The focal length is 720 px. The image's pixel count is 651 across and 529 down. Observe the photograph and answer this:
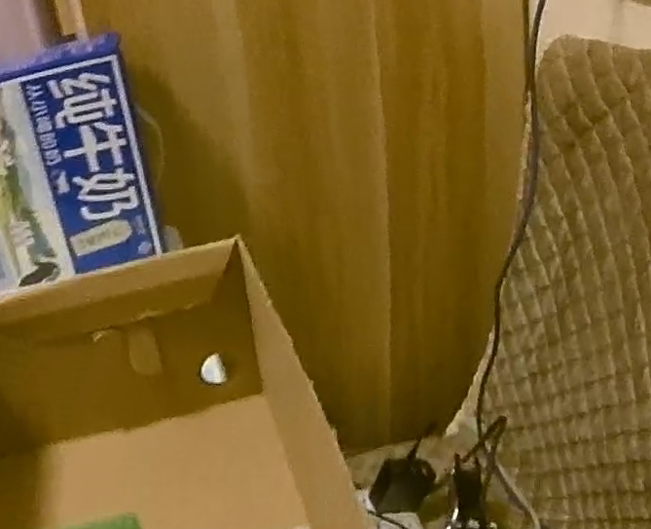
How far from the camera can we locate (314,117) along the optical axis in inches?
32.16

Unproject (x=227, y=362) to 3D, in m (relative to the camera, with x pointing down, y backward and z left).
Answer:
(0.069, -0.509, 0.069)

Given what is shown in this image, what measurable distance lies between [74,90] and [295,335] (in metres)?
0.444

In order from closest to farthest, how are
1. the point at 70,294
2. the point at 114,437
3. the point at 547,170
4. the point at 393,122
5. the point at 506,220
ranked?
the point at 70,294 < the point at 114,437 < the point at 547,170 < the point at 393,122 < the point at 506,220

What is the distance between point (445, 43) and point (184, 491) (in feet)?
1.987

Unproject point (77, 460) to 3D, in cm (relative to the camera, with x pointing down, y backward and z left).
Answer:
(13.7, -48.2, 17.5)

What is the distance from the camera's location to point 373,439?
1.063 metres

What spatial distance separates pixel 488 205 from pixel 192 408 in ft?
1.863

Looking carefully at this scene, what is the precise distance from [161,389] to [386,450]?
484mm

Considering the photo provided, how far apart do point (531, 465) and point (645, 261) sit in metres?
0.314

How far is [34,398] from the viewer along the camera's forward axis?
476mm

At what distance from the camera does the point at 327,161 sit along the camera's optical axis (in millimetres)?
846

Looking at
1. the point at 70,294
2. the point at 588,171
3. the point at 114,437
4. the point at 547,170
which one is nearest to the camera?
the point at 70,294

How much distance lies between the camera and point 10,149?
62.6 cm

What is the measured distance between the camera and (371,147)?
0.859m

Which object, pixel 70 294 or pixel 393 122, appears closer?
pixel 70 294

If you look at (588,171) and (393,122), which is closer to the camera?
(588,171)

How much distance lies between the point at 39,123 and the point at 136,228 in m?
0.141

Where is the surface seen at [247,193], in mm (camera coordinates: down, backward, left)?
(-81, -828, 86)

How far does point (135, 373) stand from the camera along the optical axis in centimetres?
48.9

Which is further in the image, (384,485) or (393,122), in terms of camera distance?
(393,122)

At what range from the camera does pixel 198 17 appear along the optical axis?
72.4 centimetres

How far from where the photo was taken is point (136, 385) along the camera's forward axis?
0.493 m
